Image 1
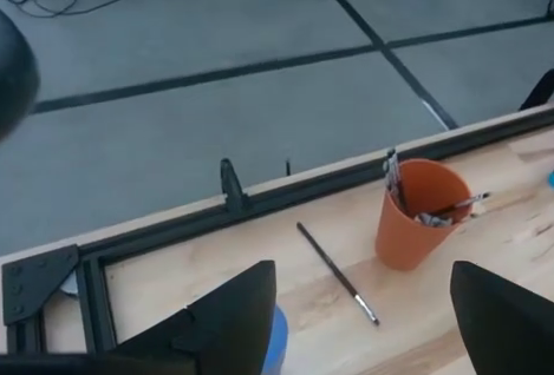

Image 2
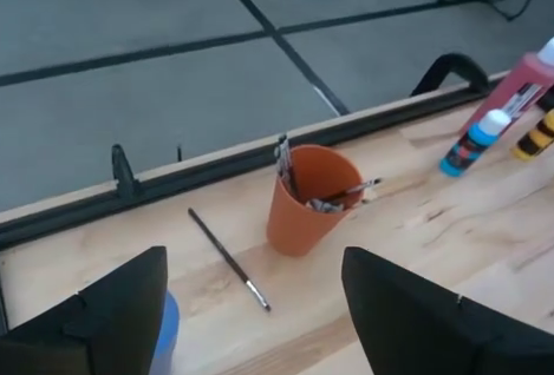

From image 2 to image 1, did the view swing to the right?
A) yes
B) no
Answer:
B
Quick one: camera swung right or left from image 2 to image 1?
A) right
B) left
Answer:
B
